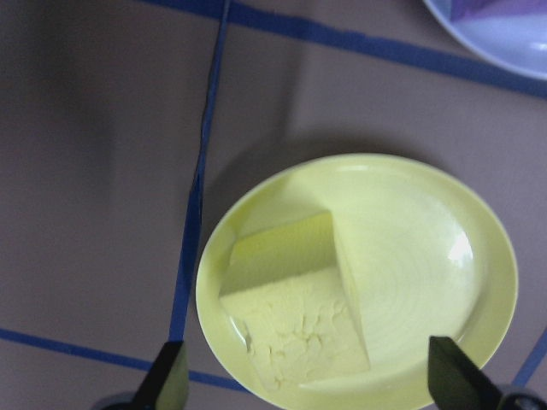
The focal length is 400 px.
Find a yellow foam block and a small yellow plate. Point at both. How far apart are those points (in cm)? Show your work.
Yellow foam block: pixel (295, 307), depth ≈ 19.0 cm
Small yellow plate: pixel (428, 256), depth ≈ 23.5 cm
Difference across the image ≈ 8.3 cm
Depth difference = 23.5 - 19.0 = 4.5 cm
Distance = √(difference across the image² + depth difference²) = √(8.3² + 4.5²) = 9.4 cm
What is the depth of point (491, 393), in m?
0.109
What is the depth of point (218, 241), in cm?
22.4
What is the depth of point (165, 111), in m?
0.215
